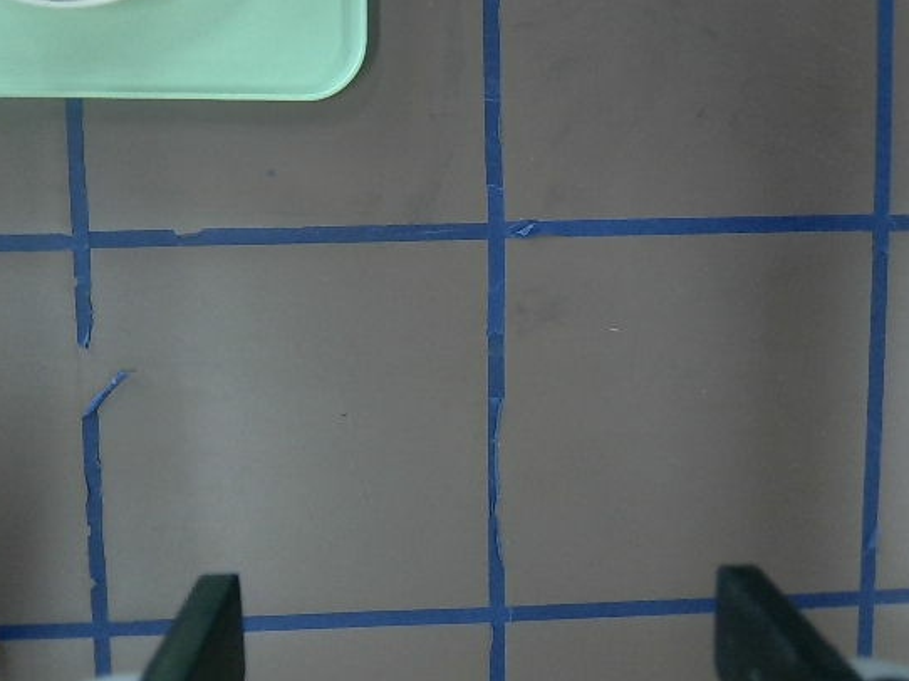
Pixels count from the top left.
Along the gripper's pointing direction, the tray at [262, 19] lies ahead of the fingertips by 31.1 cm.
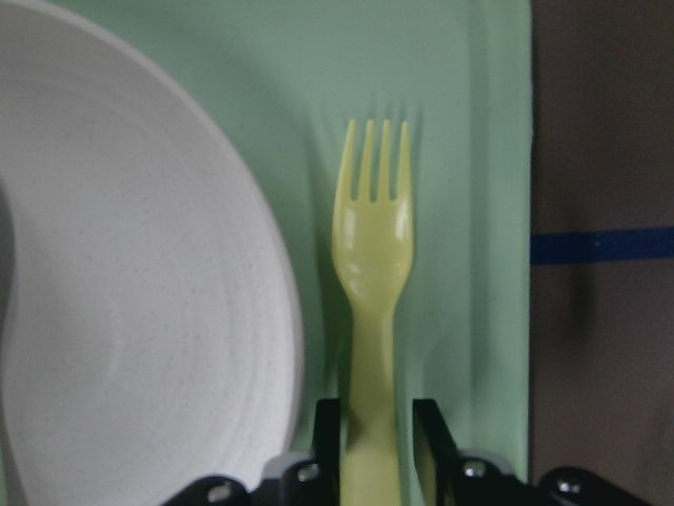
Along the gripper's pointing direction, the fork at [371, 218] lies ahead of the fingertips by 0.5 cm.
